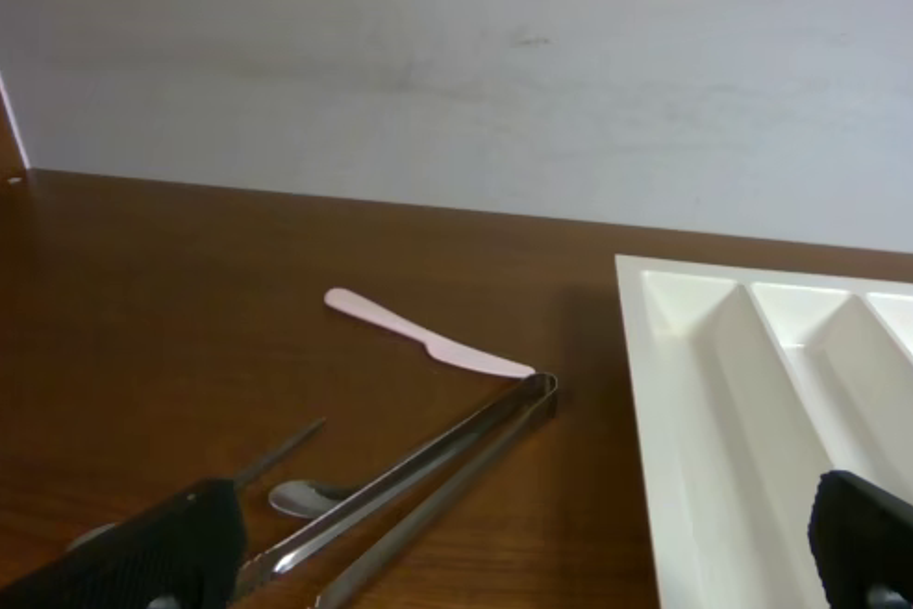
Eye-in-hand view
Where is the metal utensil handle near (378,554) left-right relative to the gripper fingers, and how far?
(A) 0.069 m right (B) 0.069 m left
(B)
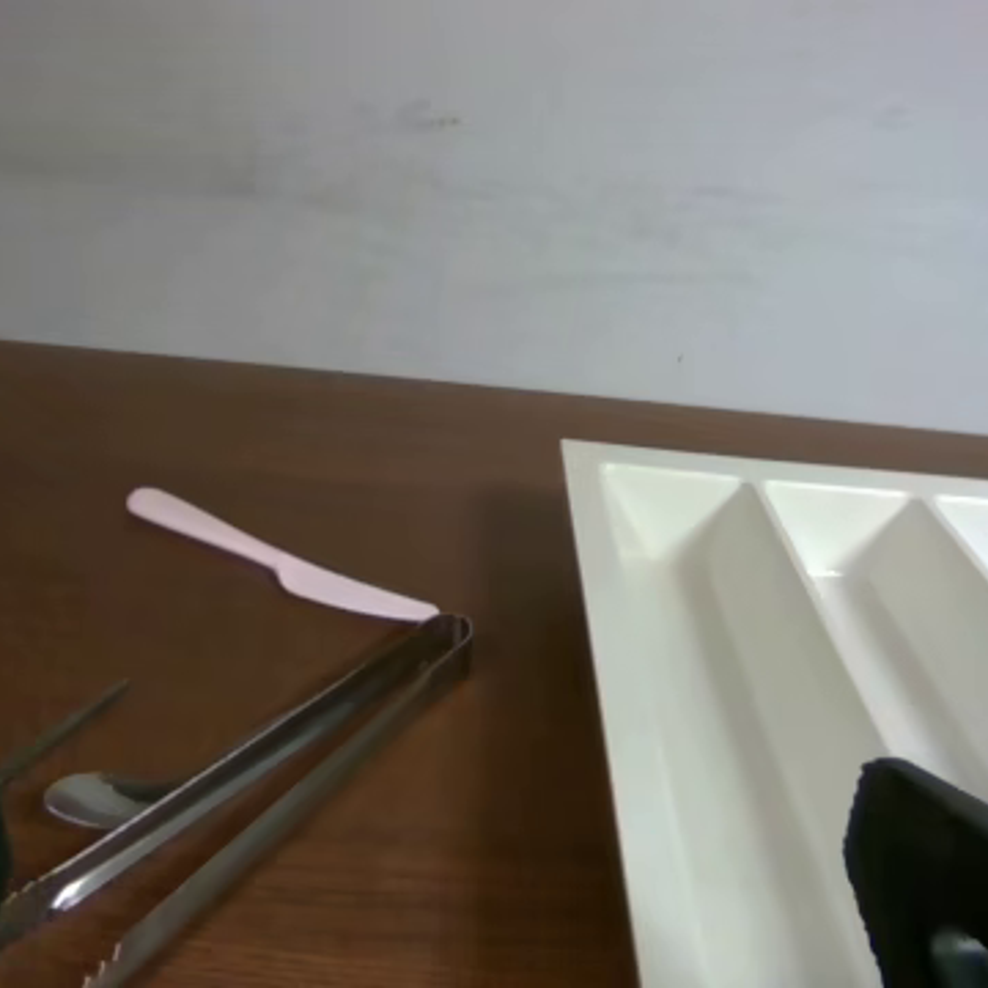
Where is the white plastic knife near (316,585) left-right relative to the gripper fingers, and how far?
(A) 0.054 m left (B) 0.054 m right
(A)
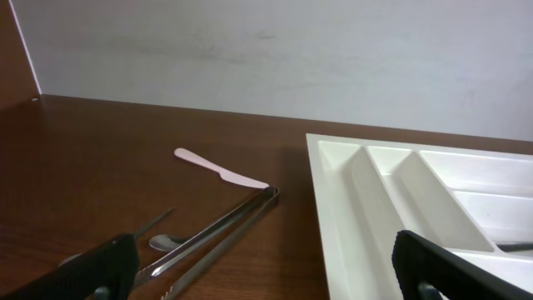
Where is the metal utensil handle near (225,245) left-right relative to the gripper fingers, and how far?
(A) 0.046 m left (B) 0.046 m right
(A)
